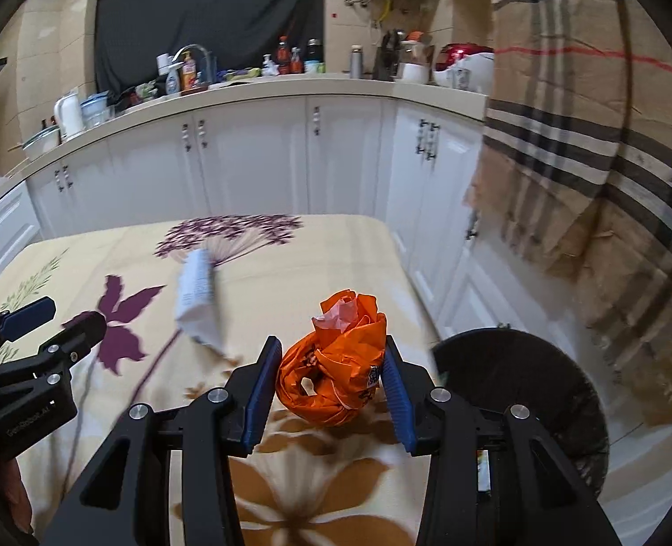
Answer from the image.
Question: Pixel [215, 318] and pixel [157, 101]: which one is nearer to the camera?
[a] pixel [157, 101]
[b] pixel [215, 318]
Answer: b

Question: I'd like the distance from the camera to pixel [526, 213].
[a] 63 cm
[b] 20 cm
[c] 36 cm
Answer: c

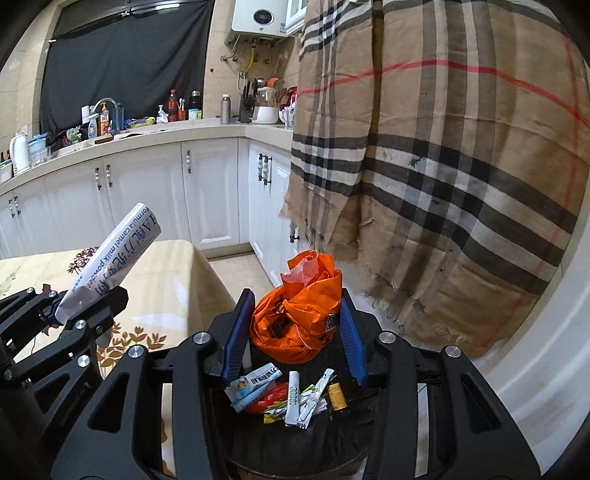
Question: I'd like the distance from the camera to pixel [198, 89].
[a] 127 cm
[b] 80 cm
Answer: a

